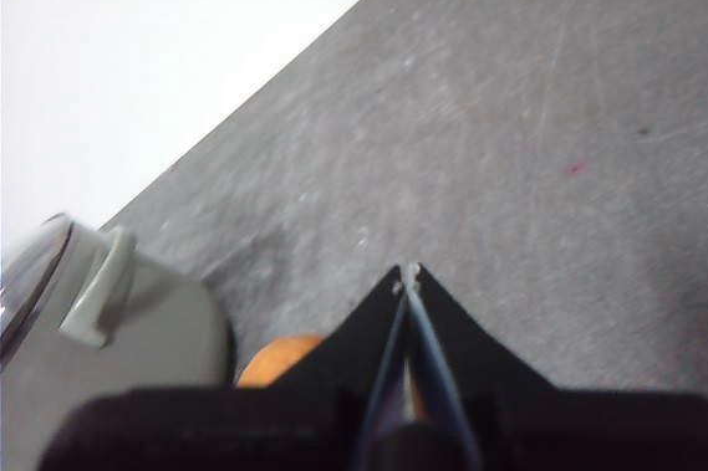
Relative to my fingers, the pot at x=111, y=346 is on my left.
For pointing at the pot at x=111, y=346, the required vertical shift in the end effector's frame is down.
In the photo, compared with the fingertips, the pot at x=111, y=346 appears lower.
